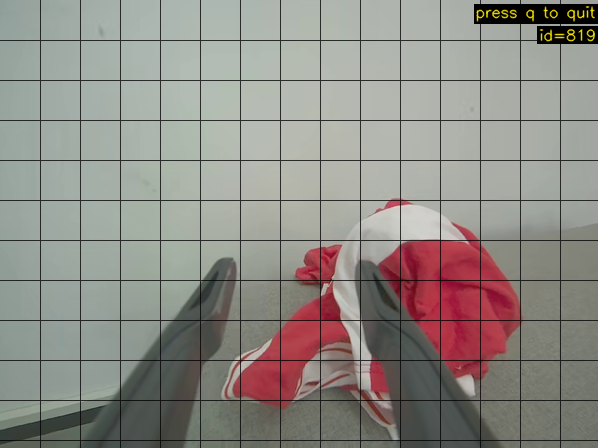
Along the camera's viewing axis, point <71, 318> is 0.44 m out.
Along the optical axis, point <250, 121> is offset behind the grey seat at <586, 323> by 0.13 m.
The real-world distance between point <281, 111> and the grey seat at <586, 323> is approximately 0.42 m.
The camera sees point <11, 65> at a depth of 0.30 m.
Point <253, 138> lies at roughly 0.42 m from the camera.
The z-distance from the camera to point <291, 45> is 0.39 m.
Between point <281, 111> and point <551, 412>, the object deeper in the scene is point <281, 111>.
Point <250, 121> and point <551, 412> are 0.42 m apart.
